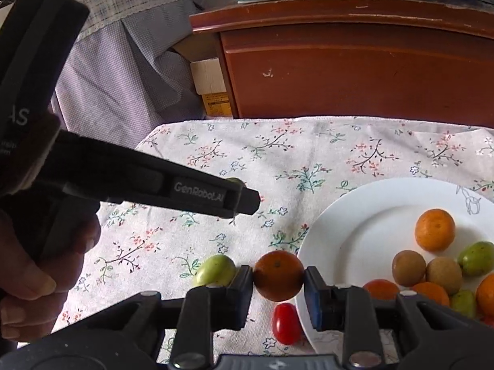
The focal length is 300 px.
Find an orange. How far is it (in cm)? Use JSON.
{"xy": [278, 275], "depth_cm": 13.6}
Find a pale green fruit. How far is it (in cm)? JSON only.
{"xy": [215, 270], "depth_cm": 21.9}
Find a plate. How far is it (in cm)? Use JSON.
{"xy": [361, 229], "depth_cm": 24.5}
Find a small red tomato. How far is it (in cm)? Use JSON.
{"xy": [286, 323], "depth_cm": 18.8}
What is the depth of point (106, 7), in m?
0.406
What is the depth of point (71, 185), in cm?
8.9
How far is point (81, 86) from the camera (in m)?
0.491
